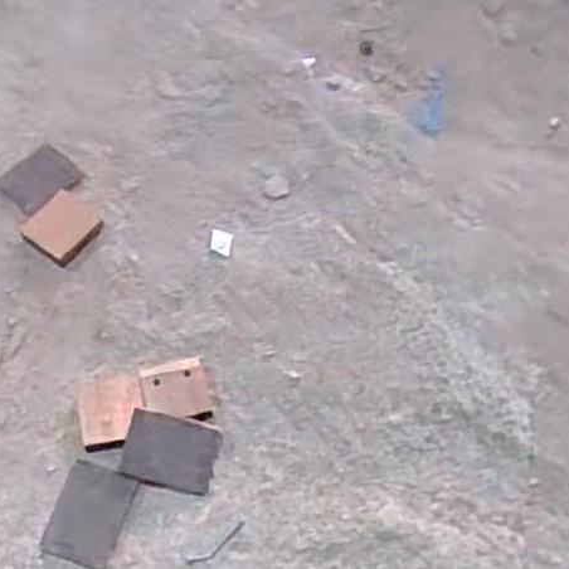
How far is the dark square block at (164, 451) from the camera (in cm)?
44.6
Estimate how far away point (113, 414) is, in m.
0.452
